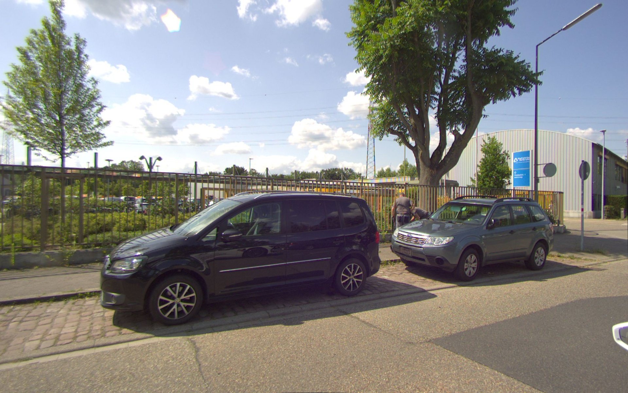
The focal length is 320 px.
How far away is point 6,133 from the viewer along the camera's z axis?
23.7 feet

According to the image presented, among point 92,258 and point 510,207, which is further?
point 510,207

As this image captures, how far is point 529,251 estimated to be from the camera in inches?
304

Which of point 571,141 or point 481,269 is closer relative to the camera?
point 481,269

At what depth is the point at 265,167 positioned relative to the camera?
22.6 m

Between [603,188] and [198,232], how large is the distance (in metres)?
49.0

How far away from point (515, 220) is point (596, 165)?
38752 mm

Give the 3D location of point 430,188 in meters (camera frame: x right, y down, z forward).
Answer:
(4.66, -0.41, 13.14)

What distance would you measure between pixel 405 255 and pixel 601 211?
34875 millimetres

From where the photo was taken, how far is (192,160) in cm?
1927

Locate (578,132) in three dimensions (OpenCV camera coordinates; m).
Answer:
(26.47, -6.41, 32.53)

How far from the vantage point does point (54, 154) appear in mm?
7869

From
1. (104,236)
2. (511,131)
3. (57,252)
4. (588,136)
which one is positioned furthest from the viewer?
(511,131)

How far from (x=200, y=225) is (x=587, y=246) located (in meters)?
12.0

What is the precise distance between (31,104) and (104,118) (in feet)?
4.91

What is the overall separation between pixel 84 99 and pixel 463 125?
40.6 ft

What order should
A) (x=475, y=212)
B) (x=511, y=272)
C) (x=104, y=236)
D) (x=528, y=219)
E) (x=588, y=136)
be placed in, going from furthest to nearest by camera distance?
(x=588, y=136) > (x=475, y=212) > (x=104, y=236) > (x=528, y=219) > (x=511, y=272)

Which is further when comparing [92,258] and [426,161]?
[426,161]

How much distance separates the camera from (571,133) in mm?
32915

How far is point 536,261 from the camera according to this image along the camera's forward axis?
25.9 ft

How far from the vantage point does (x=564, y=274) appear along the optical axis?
6.69m

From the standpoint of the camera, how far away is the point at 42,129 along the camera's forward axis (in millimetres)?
7829

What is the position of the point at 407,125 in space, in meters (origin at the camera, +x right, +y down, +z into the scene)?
(3.66, -2.85, 13.00)
